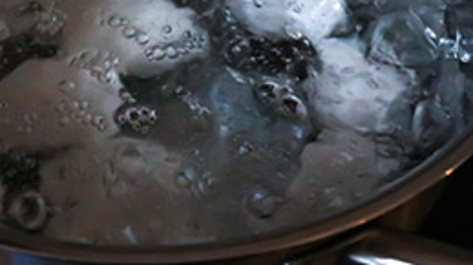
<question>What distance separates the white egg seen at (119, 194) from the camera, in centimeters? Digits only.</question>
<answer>57.6</answer>
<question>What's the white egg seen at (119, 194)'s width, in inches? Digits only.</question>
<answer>1.5</answer>
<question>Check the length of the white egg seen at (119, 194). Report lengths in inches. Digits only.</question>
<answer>2.1</answer>
